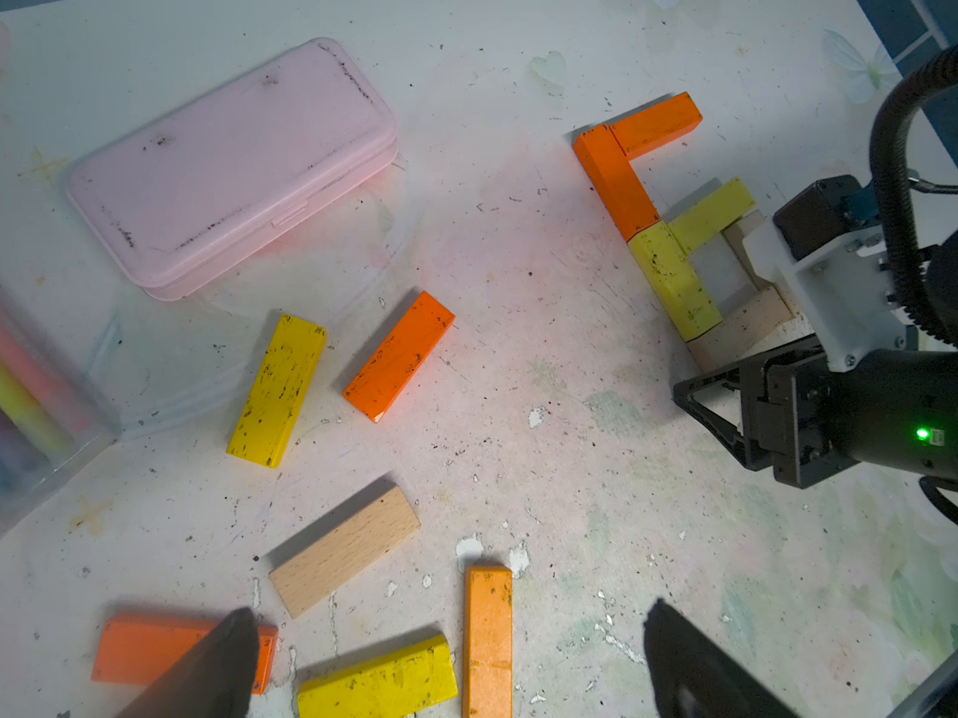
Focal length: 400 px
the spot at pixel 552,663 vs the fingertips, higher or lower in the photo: Lower.
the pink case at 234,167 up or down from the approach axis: Up.
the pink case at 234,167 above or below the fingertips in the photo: Above.
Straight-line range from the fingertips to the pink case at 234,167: 27 cm.
